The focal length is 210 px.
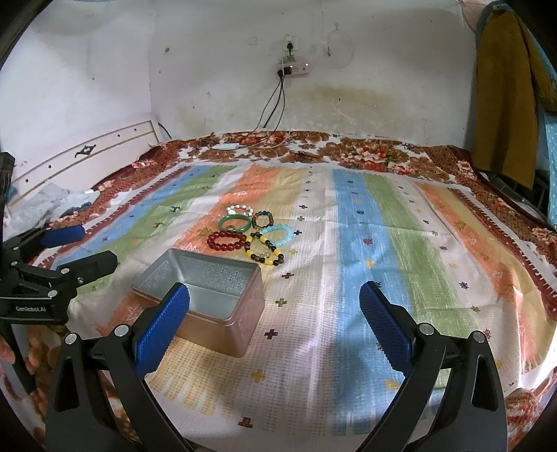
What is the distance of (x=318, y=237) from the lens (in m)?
0.41

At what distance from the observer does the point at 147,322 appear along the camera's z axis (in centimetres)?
6.9

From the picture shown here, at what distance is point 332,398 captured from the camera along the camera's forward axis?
6.09 inches

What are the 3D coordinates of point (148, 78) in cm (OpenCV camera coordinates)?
(-90.3, -104.7, 101.8)

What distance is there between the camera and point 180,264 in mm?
286

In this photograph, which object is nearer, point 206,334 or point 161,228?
point 206,334

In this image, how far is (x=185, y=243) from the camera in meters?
0.40

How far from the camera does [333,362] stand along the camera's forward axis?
0.647 feet

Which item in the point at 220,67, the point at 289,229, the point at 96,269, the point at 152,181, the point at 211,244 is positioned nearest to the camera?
the point at 96,269

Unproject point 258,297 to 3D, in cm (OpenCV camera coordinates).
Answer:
(-2.3, 8.3, 24.6)

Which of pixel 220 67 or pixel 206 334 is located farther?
pixel 220 67

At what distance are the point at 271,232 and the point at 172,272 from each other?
0.21 meters

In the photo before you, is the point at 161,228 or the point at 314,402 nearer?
the point at 314,402

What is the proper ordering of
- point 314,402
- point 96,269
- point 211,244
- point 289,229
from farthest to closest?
point 289,229, point 211,244, point 314,402, point 96,269

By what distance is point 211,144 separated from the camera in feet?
3.63

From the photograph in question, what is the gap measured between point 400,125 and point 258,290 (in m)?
1.18

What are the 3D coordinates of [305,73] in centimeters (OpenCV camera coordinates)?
(14.8, -81.2, 90.7)

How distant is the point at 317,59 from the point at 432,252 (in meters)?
1.06

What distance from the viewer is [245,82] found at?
39.06 inches

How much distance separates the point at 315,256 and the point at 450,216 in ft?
1.51

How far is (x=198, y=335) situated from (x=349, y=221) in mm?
378

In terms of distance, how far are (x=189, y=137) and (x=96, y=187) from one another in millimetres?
719

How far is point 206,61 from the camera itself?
94.1 centimetres
